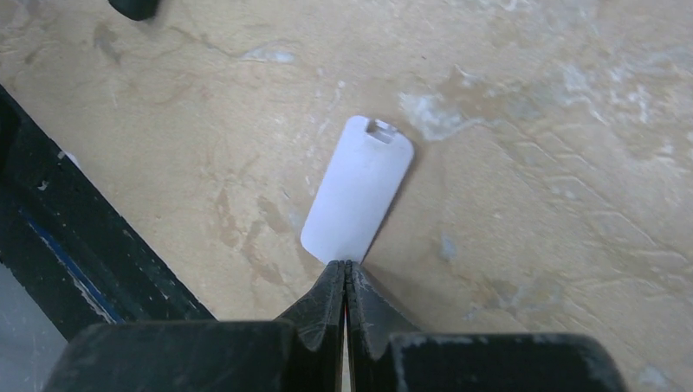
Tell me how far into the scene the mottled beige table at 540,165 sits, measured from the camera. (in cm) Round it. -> 12 centimeters
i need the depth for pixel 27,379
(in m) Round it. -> 0.27 meters
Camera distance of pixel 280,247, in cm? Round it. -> 16 centimeters
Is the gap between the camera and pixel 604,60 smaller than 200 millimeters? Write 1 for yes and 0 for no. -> 1
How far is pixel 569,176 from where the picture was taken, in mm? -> 117 millimeters
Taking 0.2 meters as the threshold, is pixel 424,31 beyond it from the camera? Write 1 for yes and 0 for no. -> 0
